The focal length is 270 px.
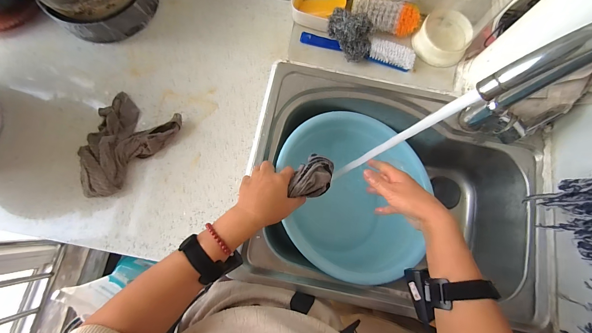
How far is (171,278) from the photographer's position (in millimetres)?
324

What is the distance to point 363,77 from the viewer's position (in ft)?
1.80

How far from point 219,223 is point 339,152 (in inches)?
14.54

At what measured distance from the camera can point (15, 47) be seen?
0.55 metres

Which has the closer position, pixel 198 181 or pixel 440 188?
pixel 198 181

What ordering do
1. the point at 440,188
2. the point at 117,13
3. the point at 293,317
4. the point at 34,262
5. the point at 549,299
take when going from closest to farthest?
the point at 293,317, the point at 549,299, the point at 117,13, the point at 440,188, the point at 34,262

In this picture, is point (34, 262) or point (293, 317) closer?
point (293, 317)

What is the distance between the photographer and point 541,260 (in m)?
0.49

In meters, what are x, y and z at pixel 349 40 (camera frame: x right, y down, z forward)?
(0.102, -0.241, 0.515)

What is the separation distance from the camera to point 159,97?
531 mm

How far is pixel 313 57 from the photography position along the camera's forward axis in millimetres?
558

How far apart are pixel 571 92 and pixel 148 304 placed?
706 mm

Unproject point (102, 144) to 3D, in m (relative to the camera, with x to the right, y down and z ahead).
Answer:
(-0.335, -0.038, 0.465)

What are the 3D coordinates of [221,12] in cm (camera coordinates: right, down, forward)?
(-15.8, -32.7, 57.0)

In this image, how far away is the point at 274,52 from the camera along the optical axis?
1.832 ft

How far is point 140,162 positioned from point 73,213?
0.14 m

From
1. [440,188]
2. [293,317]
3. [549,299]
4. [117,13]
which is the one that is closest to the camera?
[293,317]

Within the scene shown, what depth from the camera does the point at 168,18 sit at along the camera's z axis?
0.56 m

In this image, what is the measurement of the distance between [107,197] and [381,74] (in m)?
0.57

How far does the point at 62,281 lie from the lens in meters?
1.06

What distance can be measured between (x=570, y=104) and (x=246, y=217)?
22.38 inches

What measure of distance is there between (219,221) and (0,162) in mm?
463
